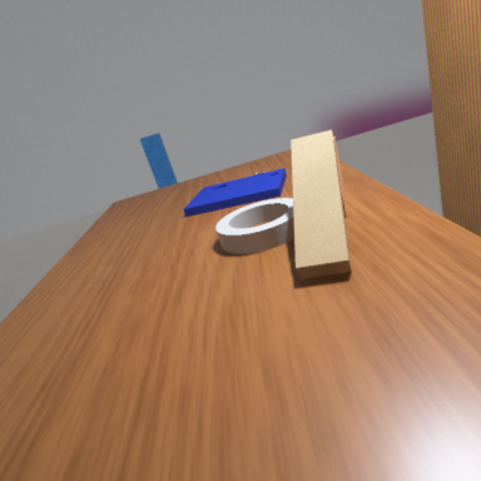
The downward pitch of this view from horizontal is 21 degrees.
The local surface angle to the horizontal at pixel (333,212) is 31 degrees.
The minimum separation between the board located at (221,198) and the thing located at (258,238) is 85 millimeters.
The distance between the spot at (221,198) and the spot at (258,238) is 228 millimeters.
